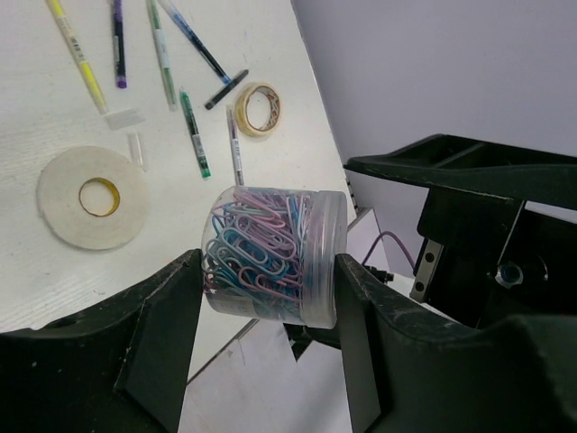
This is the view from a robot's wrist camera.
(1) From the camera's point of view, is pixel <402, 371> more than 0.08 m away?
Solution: no
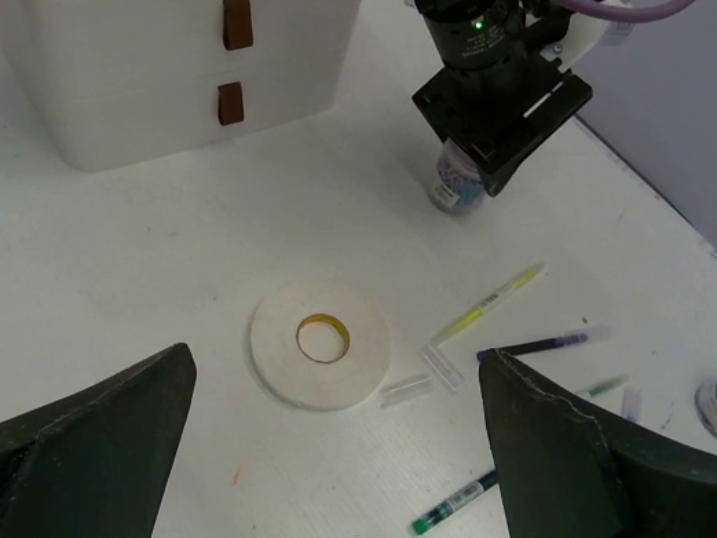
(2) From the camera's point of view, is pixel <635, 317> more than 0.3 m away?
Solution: yes
